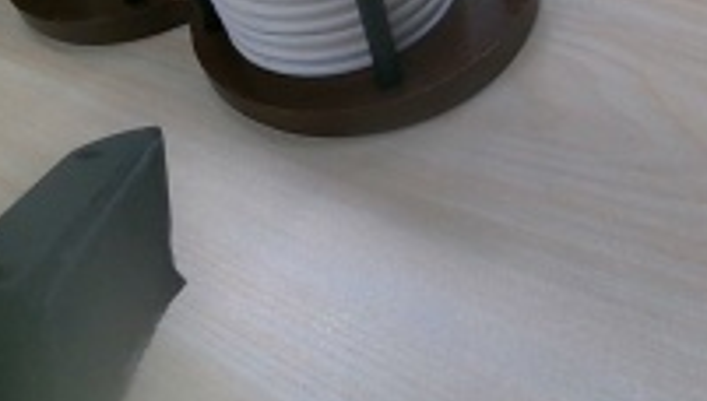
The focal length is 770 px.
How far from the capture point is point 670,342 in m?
0.16

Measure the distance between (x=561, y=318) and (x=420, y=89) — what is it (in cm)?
6.8

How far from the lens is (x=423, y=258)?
0.18 m

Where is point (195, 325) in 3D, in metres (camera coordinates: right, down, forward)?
(-0.037, 0.029, 0.186)

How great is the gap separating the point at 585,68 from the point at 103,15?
0.509 feet

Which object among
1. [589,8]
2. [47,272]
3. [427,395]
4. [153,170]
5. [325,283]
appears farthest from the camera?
[589,8]

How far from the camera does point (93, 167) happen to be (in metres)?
0.09

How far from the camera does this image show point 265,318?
18.3 cm

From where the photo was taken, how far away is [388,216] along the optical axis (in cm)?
19.1

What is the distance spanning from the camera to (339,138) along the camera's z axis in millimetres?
209

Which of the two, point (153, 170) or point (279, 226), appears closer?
point (153, 170)

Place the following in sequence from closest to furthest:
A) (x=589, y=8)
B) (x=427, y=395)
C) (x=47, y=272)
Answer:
(x=47, y=272) < (x=427, y=395) < (x=589, y=8)

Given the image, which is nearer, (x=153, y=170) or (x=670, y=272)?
(x=153, y=170)

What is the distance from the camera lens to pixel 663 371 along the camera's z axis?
0.503 feet

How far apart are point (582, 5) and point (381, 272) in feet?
0.33

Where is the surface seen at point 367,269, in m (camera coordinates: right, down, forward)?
(0.004, 0.016, 0.183)

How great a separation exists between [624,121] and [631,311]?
0.172 feet

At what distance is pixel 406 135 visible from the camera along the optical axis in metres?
0.20

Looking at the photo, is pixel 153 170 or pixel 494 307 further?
pixel 494 307

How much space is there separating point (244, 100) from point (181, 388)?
0.259 feet

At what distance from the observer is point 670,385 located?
0.497 feet

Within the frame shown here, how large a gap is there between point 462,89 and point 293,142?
1.91 inches

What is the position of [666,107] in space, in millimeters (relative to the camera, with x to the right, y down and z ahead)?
(79, -24, 189)
